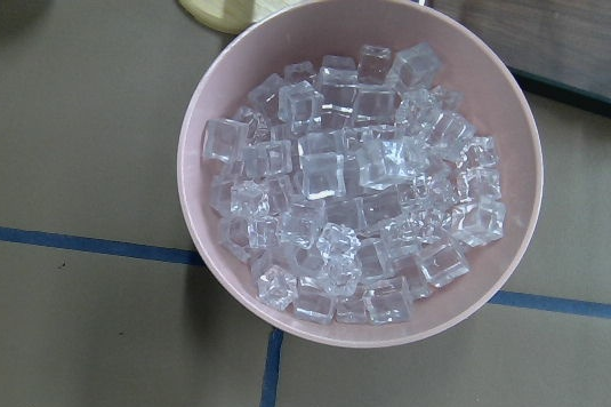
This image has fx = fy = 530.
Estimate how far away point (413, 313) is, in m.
0.312
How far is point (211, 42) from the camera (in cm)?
40.0
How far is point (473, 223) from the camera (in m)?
0.317
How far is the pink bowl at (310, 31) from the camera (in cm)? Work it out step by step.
Physical size: about 20.5 cm
Edge pixels: (178, 173), (541, 173)
Size in pixels = 541 - 178 = 363 px
Distance from the camera = focal length * physical size / size in pixels = 530 * 20.5 / 363 = 29.9 cm
